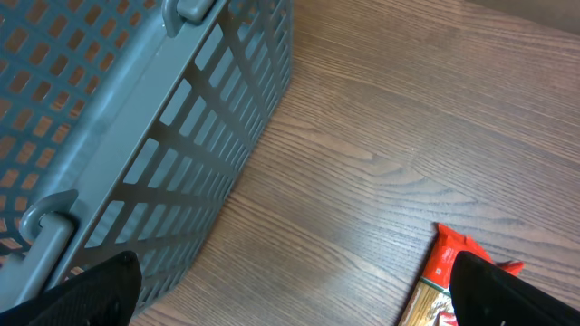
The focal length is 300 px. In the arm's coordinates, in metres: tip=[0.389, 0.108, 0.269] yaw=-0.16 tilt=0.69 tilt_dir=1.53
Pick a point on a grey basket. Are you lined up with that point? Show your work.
Grey basket: pixel (143, 81)
Going straight down, the gripper lands at: (311, 242)
Error right in the picture ≈ -0.060 m
Error up in the picture ≈ 0.069 m
Picture right, in the arm's axes = (cos(yaw), sin(yaw)) = (cos(-0.16), sin(-0.16)) = (0.987, -0.159)
Picture up, in the arm's axes = (-sin(yaw), cos(yaw)) = (0.159, 0.987)
Move = error right · picture right + error up · picture up = -0.060 · (0.987, -0.159) + 0.069 · (0.159, 0.987) = (-0.048, 0.078) m
Goal = tip + move = (0.389, 0.108) + (-0.048, 0.078) = (0.341, 0.186) m
Distance to move = √((-0.048)² + 0.078²) = 0.092 m
Lined up (within 0.02 m)? 0.092 ≥ 0.02, so no
